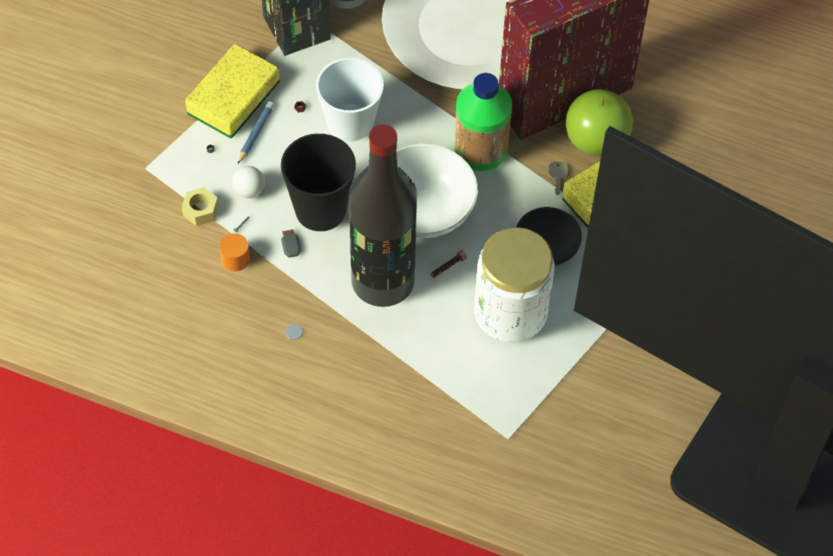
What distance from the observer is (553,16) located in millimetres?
2228

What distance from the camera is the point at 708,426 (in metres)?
2.187

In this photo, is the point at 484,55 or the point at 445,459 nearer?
the point at 445,459

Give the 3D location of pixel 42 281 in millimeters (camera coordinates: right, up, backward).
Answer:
(-445, -4, -2281)

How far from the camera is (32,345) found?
7.339 feet

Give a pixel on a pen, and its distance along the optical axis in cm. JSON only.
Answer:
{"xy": [256, 130], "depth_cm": 238.1}

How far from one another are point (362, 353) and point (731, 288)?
50.3 centimetres

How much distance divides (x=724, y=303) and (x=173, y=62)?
2.807ft

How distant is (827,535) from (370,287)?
58.9 centimetres

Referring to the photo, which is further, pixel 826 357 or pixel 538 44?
pixel 538 44

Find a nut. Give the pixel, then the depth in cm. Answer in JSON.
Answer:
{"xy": [198, 198], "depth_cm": 232.9}

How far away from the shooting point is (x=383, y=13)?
2468 mm

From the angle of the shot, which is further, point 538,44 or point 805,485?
point 538,44

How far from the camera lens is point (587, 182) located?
2317 millimetres

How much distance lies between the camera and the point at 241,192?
2317mm

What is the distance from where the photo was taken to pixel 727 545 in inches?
83.64

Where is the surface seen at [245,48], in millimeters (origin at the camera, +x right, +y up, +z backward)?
(-220, 295, -2459)

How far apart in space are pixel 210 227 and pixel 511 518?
0.520 m

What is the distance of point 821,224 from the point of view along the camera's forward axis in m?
2.338
